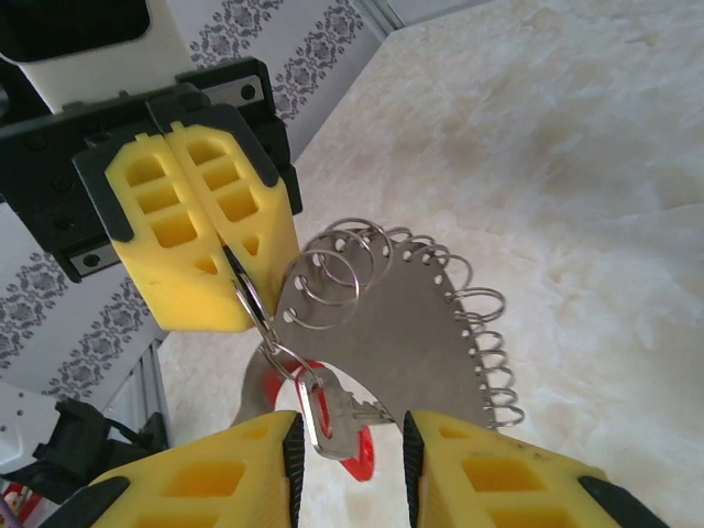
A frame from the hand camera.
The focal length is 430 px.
distance camera to the key at x=342, y=422 - 0.128 meters.
distance camera to pixel x=592, y=270 - 0.274 meters.
distance camera to pixel x=55, y=371 - 0.721 meters.
distance camera to pixel x=45, y=463 - 0.417 meters.
distance camera to pixel x=536, y=432 - 0.247 meters.
distance camera to pixel x=288, y=294 - 0.123 meters.
larger camera distance pixel x=233, y=273 or pixel x=87, y=113 - Pixel x=87, y=113.
measured distance the key at x=342, y=422 to pixel x=288, y=294 - 0.041 meters.
